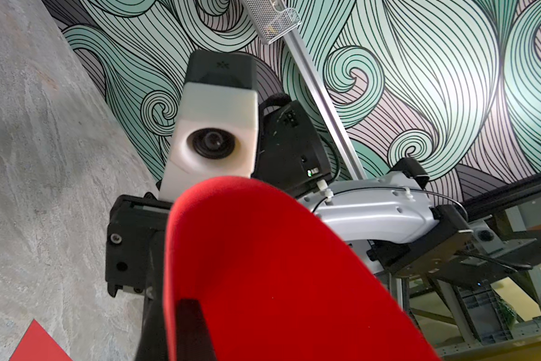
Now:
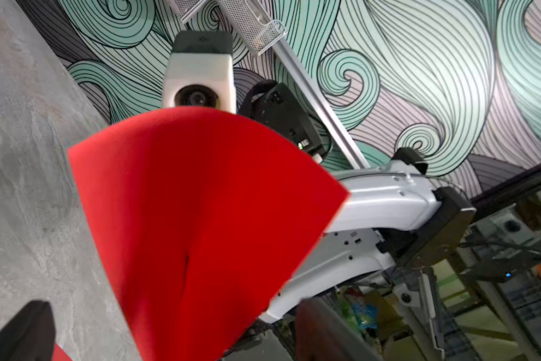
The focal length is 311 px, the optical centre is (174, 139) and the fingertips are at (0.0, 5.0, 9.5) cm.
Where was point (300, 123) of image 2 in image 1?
[311, 148]
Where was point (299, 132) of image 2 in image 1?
[310, 159]
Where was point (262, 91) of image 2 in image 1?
[275, 104]
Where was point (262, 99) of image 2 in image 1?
[275, 116]
